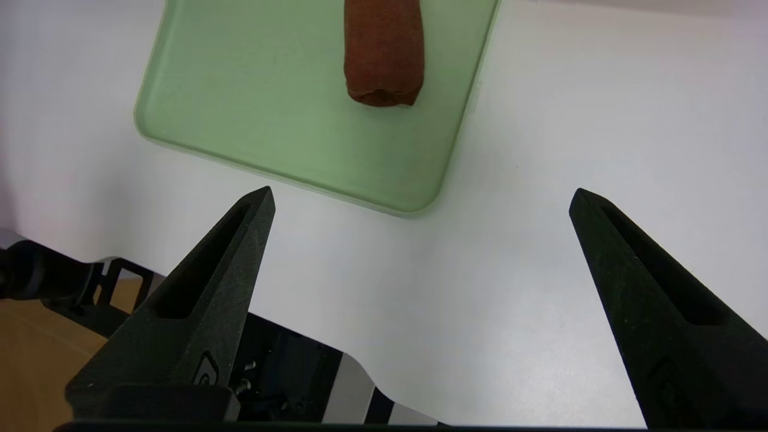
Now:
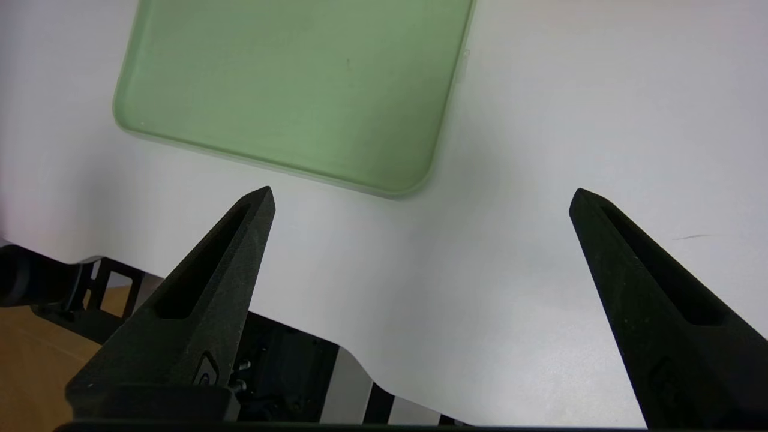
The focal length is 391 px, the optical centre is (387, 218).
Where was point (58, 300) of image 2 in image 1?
[70, 294]
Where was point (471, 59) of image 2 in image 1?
[482, 90]
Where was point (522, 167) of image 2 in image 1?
[526, 195]
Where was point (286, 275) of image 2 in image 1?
[298, 284]
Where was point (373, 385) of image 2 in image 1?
[375, 389]
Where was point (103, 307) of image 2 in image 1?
[112, 303]
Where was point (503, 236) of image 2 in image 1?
[505, 258]
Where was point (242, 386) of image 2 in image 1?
[247, 386]
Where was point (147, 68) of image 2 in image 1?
[169, 78]
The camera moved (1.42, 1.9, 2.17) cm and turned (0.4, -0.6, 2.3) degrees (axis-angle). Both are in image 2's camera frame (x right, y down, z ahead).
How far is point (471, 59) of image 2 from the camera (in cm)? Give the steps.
Same point in image 1: (482, 90)
Lens distortion: small
With the camera's turn undone = (482, 90) rotated by (-0.4, 0.6, -2.3) degrees = (481, 89)
Shift in y = 89 - 59 = 30 px
Pixels from centre = 89 - 218 = -129 px
Depth = (focal length * move down - pixels from centre * move ahead) / shift = (391 * 1.9 - (-129) * 2.17) / 30 = (742.9 - (-279.93)) / 30 = 1022.83 / 30 = 34.1 cm
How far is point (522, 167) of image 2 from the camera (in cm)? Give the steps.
Same point in image 1: (526, 195)
Lens distortion: small
With the camera's turn undone = (526, 195) rotated by (-0.4, 0.6, -2.3) degrees = (530, 192)
Shift in y = 192 - 167 = 25 px
Pixels from centre = 192 - 218 = -26 px
Depth = (focal length * move down - pixels from centre * move ahead) / shift = (391 * 1.9 - (-26) * 2.17) / 25 = (742.9 - (-56.42)) / 25 = 799.32 / 25 = 32.0 cm
